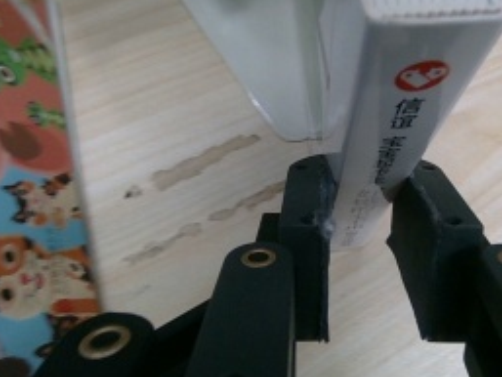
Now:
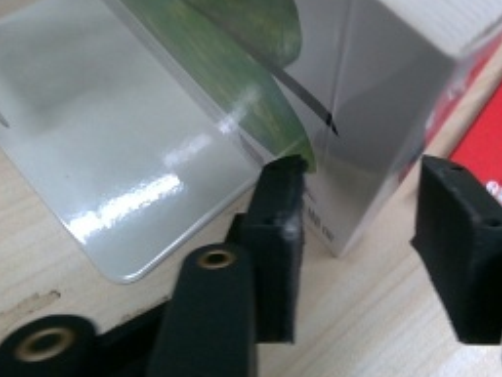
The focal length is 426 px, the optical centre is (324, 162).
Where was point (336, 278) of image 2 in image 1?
[489, 155]
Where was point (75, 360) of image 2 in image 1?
on the gripper
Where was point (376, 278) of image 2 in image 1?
out of view
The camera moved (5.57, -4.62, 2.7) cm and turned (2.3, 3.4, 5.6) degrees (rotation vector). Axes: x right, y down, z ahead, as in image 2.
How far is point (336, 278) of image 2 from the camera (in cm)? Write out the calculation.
In image 1: (489, 155)
Lens distortion: small
Without the rotation = (489, 155) rotated by (-2.3, -3.4, -5.6) degrees = (460, 158)
Shift in x = 460 - 336 = 124 px
Pixels from centre = 460 - 324 = 136 px
Depth = (focal length · move right - pixels from centre · move ahead) / shift = (426 · 5.57 - 136 · 2.7) / 124 = (2372.82 - 367.2) / 124 = 2005.62 / 124 = 16.2 cm
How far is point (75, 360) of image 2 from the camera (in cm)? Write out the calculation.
In image 1: it moves with the camera, so can't triangulate
Depth by eye ≈ 5.3 cm
